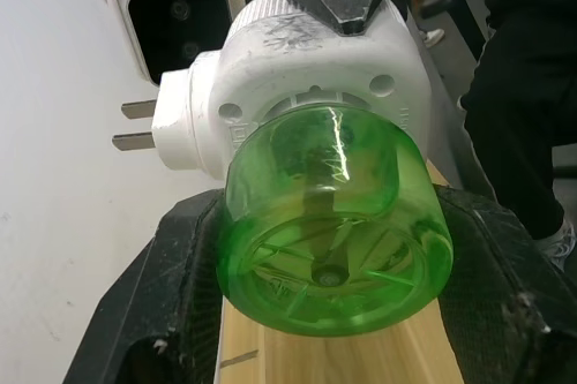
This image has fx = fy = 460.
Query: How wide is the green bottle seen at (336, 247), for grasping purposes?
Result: Approx. 0.038 metres
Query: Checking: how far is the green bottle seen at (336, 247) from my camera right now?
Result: Approx. 0.078 metres
